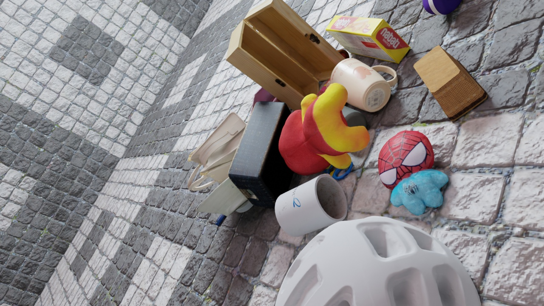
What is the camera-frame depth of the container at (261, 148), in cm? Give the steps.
Edges: (285, 104), (251, 202)
Real size parallel to the image plane ≈ 21.8 cm
Size in the image = √((285 − 251)² + (202 − 104)²) = 104 px
Focal length ≈ 390 px
Depth = focal length × real size / size in the image = 390 × 21.8 / 104 = 81.8 cm
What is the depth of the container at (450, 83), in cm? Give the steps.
Edges: (427, 52), (471, 110)
Real size parallel to the image plane ≈ 11.2 cm
Size in the image = √((471 − 427)² + (110 − 52)²) = 73 px
Depth = focal length × real size / size in the image = 390 × 11.2 / 73 = 59.8 cm
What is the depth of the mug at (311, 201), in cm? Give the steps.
Edges: (277, 221), (344, 192)
Real size parallel to the image plane ≈ 13.1 cm
Size in the image = √((344 − 277)² + (221 − 192)²) = 73 px
Depth = focal length × real size / size in the image = 390 × 13.1 / 73 = 70.0 cm
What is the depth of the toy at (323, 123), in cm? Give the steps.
Edges: (288, 167), (365, 126)
Real size parallel to the image plane ≈ 16.0 cm
Size in the image = √((365 − 288)² + (167 − 126)²) = 87 px
Depth = focal length × real size / size in the image = 390 × 16.0 / 87 = 71.7 cm
